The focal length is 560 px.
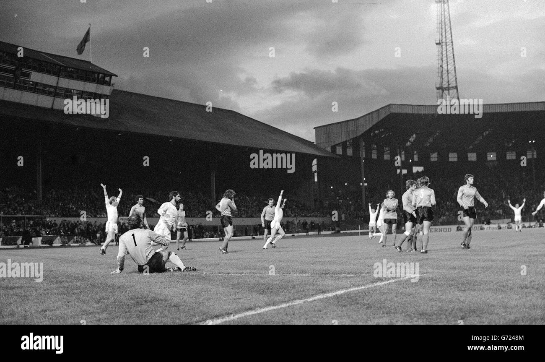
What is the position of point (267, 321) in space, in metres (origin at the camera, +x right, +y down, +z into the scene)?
(-0.05, 1.52, 6.01)

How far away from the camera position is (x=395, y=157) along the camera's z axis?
242 feet

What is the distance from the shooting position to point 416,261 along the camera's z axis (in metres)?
12.9

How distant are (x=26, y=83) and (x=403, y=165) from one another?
1994 inches

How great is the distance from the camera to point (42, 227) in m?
35.3

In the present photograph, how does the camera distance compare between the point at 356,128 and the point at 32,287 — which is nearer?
the point at 32,287

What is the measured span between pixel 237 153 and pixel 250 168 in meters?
2.51

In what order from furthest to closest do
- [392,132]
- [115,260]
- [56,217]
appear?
[392,132] → [56,217] → [115,260]

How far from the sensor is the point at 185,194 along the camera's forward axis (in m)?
50.8

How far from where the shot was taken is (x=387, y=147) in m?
71.8

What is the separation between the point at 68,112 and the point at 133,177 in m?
9.28

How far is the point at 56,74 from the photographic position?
43219 mm

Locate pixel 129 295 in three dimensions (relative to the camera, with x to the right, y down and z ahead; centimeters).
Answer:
(-210, 168, 816)

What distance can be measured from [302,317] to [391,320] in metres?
0.98

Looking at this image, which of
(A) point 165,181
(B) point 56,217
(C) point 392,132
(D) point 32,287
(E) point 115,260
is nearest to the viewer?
(D) point 32,287

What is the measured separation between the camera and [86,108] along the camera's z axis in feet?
146

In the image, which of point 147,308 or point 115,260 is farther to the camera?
point 115,260

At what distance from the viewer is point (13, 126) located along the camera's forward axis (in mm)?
39562

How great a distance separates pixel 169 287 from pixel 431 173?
243ft

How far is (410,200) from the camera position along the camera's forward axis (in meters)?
17.0

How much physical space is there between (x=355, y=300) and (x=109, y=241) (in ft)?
47.0

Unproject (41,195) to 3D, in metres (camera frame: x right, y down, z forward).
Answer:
(-16.43, 1.01, 39.47)

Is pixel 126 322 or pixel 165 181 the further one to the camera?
pixel 165 181
